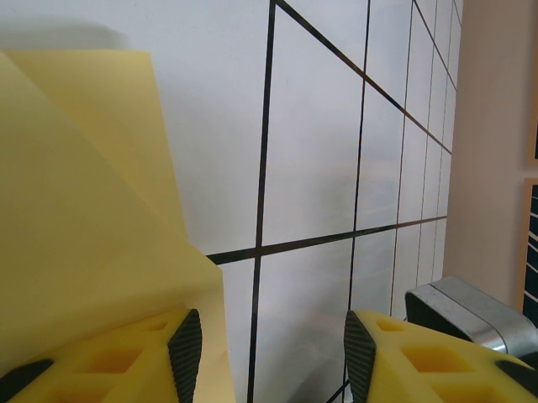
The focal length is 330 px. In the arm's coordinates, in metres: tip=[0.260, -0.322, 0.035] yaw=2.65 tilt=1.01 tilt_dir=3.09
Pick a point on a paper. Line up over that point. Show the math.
Paper: at (97, 255)
Going straight down, the gripper lands at: (208, 304)
Offset right in the image ≈ -0.035 m
Offset up in the image ≈ 0.023 m
Image right, in the arm's axes = (cos(yaw), sin(yaw)) = (cos(2.65), sin(2.65)) = (-0.882, 0.472)
Image up, in the arm's axes = (-sin(yaw), cos(yaw)) = (-0.472, -0.882)
Move = offset right · image right + offset up · image up = -0.035 · (-0.882, 0.472) + 0.023 · (-0.472, -0.882) = (0.020, -0.037) m
Goal = tip + move = (0.260, -0.322) + (0.020, -0.037) = (0.280, -0.359) m
Length of the move = √(0.020² + (-0.037)²) = 0.042 m
Lined up already (within 0.02 m)? 0.042 ≥ 0.02, so no
